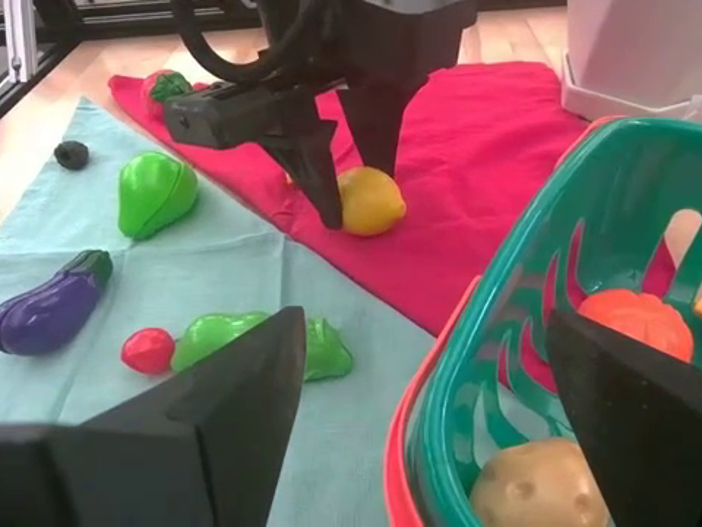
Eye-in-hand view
Please estimate the fingertips' distance from the purple eggplant at (37, 321). Answer: approx. 23.8 centimetres
Please estimate the fingertips' distance from the orange pumpkin. Answer: approx. 15.6 centimetres
